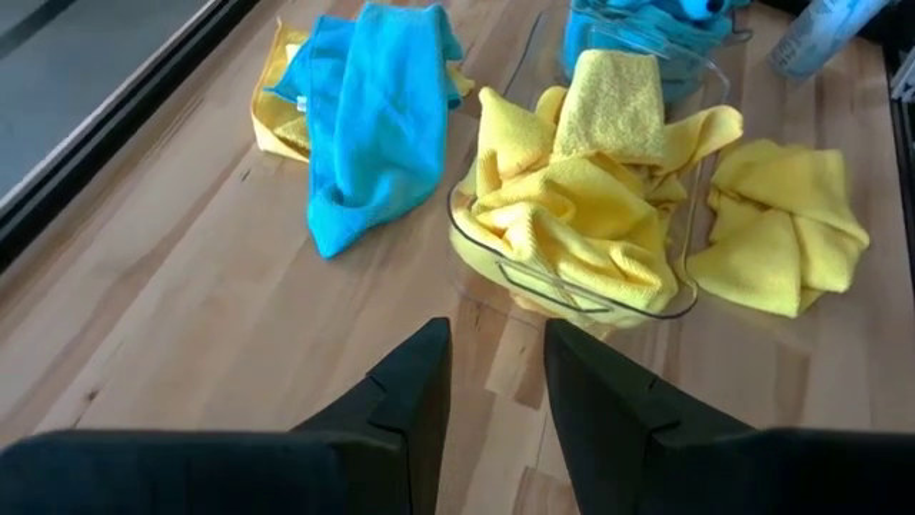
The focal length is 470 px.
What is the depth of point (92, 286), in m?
0.342
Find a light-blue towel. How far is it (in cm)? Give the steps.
Location: (366, 72)
Edges: (310, 141), (459, 100)
Span in pixels = sqrt((459 - 310)**2 + (141 - 100)**2) = 155 px
Real span ~ 13.9 cm
Depth = focal length * real span / span in pixels = 470 * 13.9 / 155 = 42.1 cm
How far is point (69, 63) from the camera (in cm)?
149.2
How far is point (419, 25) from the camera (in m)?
0.410
